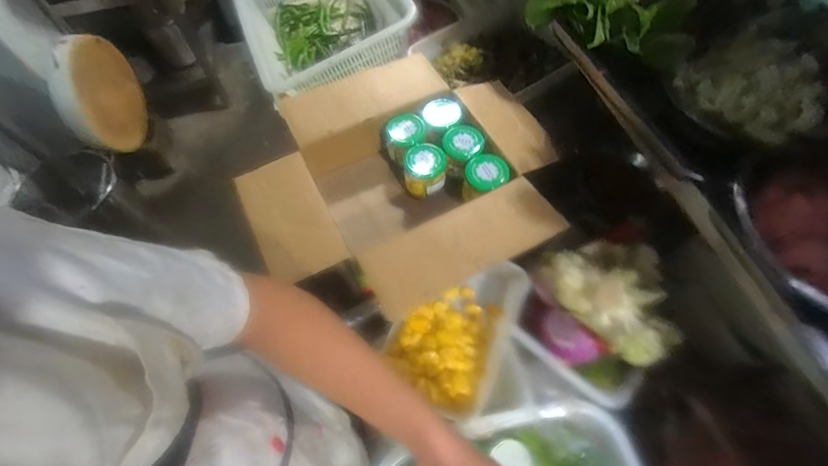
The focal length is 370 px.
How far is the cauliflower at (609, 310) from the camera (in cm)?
56.7
